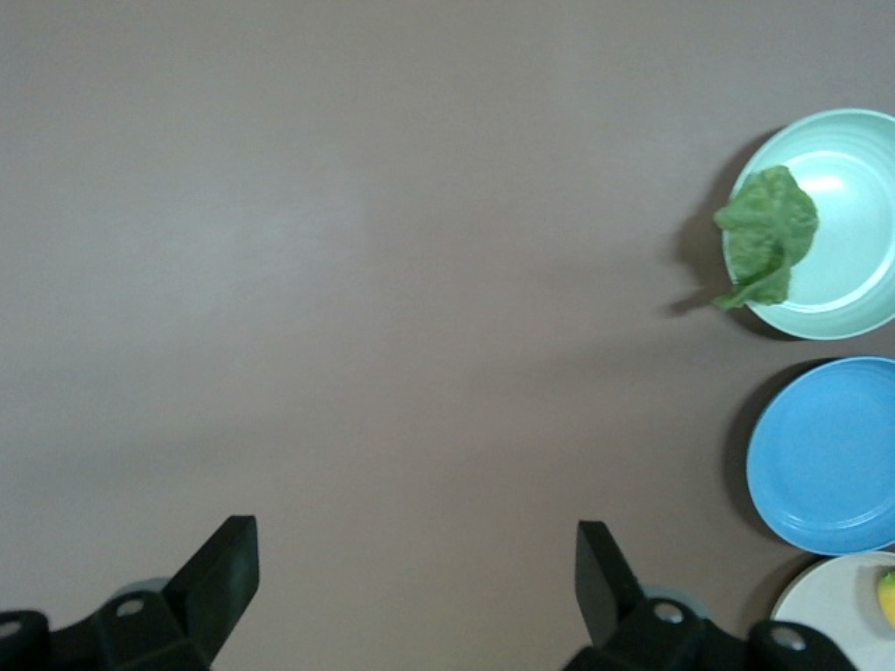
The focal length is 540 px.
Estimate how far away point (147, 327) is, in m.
0.512
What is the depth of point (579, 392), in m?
0.521
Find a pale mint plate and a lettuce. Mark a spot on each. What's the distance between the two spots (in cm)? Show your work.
Pale mint plate: at (836, 153), depth ≈ 47.8 cm
Lettuce: at (769, 222), depth ≈ 46.3 cm
Difference across the image ≈ 9.5 cm
Depth difference = 47.8 − 46.3 = 1.5 cm
Straight-line distance = √(difference across the image² + depth difference²) = √(9.5² + 1.5²) = 9.6 cm
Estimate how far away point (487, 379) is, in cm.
51.9
